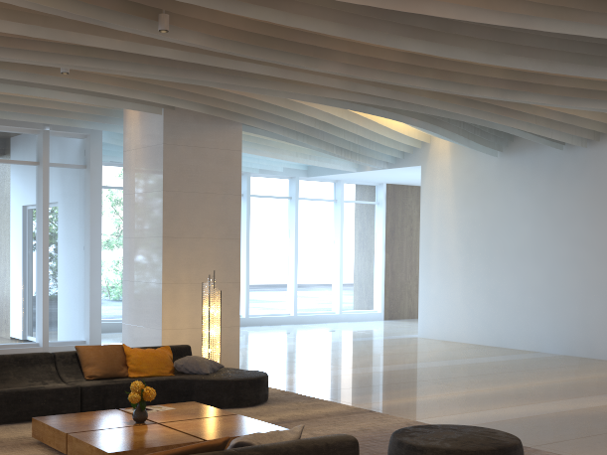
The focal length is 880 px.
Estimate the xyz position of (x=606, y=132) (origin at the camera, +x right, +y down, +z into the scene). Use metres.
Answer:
(4.85, -1.51, 14.31)

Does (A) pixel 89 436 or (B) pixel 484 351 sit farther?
(B) pixel 484 351

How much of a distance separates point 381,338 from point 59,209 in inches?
280

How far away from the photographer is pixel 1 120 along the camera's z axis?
42.8ft

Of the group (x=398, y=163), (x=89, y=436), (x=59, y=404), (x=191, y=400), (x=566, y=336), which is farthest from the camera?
(x=398, y=163)

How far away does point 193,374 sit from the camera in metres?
9.71

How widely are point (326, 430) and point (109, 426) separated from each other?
6.92 feet

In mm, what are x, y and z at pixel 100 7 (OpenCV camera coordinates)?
(-1601, -1731, 7070)

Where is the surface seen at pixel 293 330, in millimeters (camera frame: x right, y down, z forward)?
(-218, 2253, 19179)

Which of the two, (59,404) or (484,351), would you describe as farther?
(484,351)

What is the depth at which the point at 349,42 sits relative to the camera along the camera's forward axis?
8.83 m

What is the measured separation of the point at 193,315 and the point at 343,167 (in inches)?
313

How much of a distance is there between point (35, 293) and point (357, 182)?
10577mm

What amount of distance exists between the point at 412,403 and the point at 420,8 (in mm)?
4772

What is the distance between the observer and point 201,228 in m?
12.2

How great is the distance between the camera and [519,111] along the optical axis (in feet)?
40.9

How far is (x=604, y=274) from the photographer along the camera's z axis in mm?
14521

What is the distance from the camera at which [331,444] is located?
5103 millimetres

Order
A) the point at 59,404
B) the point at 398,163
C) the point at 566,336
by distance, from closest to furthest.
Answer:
the point at 59,404, the point at 566,336, the point at 398,163

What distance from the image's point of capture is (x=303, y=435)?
7.96 meters

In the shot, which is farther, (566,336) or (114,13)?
(566,336)

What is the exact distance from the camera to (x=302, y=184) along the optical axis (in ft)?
70.1

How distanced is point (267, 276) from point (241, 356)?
21.6 feet
